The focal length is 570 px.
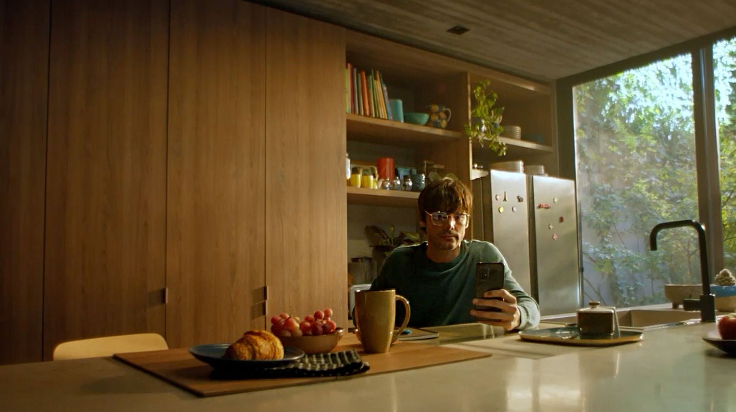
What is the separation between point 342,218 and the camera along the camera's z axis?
10.8 ft

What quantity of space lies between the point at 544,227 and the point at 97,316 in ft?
9.60

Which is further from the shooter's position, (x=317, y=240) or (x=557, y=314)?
(x=557, y=314)

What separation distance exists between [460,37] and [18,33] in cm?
243

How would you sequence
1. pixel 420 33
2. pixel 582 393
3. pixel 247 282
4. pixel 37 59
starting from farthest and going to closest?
pixel 420 33 > pixel 247 282 > pixel 37 59 > pixel 582 393

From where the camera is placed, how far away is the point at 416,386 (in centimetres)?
81

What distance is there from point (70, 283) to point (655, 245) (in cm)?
227

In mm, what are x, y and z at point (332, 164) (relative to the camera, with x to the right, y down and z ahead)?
(-204, -238, 3295)

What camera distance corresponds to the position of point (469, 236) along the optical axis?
3772 mm

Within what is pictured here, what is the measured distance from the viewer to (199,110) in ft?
9.31

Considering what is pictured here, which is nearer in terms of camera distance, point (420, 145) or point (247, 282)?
point (247, 282)

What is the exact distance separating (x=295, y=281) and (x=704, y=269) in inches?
77.5

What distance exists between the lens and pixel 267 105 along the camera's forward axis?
10.1ft

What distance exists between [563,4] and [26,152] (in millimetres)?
2804

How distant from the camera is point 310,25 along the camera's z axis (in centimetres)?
328

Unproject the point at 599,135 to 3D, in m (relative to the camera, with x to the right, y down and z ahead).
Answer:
(1.80, -0.55, 4.41)

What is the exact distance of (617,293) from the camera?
4.24 meters

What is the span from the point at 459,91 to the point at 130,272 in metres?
2.51

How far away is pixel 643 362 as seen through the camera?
990mm

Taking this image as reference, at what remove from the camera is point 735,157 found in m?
3.62

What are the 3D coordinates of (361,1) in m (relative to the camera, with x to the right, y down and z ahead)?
(-0.03, -1.12, 3.19)

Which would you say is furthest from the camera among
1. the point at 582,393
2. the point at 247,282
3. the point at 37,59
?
the point at 247,282

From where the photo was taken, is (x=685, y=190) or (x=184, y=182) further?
(x=685, y=190)
